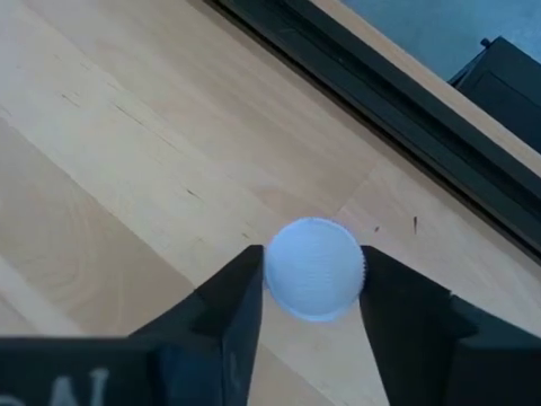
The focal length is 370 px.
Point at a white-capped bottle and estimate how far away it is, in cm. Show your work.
Pixel: (312, 268)
Endpoints: (315, 217), (315, 321)
Size in pixels = 321 - 217 = 104 px
Physical size ≈ 2.7 cm
Depth = focal length × physical size / size in pixels = 370 × 2.7 / 104 = 9.6 cm
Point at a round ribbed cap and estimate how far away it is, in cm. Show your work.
Pixel: (312, 305)
Endpoints: (315, 217), (315, 321)
Size in pixels = 321 - 217 = 104 px
Physical size ≈ 2.7 cm
Depth = focal length × physical size / size in pixels = 370 × 2.7 / 104 = 9.6 cm
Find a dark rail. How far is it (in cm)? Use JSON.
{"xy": [459, 125], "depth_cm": 13.7}
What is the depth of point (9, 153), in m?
0.167
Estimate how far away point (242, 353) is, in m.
0.074
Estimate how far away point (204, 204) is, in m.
0.160
